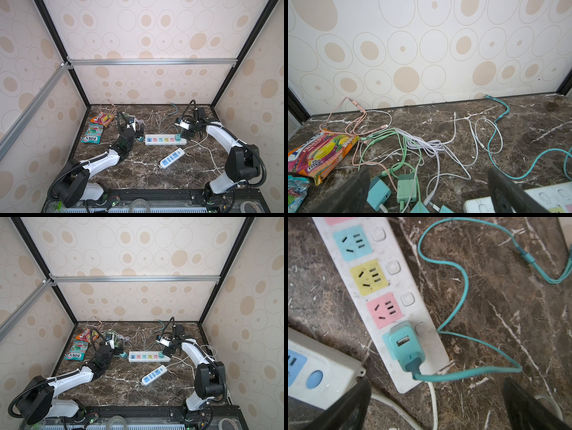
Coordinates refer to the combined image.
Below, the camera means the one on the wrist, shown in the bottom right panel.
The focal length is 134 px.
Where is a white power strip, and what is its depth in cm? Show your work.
Location: (402, 282)
Edge pixels: (349, 293), (407, 264)
Apparent span = √((407 − 349)² + (293 − 264)²) = 65 px
True span ≈ 7.7 cm
Distance from the camera = focal length × true span ÷ apparent span = 134 × 7.7 ÷ 65 = 15.9 cm
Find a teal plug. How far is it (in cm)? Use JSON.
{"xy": [405, 348], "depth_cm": 13.0}
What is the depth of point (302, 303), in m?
0.172
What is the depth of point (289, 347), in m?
0.146
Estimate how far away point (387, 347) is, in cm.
16.9
